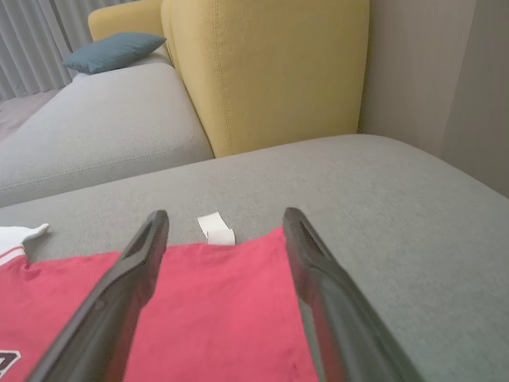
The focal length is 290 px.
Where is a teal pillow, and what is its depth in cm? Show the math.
Position in the image: (111, 53)
Edge pixels: (68, 67), (161, 36)
Apparent size = √((161 − 68)² + (67 − 36)²) = 98 px
Physical size ≈ 55.5 cm
Depth = focal length × physical size / apparent size = 290 × 55.5 / 98 = 164.2 cm
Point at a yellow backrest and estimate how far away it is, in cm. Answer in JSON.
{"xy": [266, 19], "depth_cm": 45.6}
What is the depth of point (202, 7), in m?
0.476
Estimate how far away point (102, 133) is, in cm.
66.2
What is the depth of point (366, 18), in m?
0.490
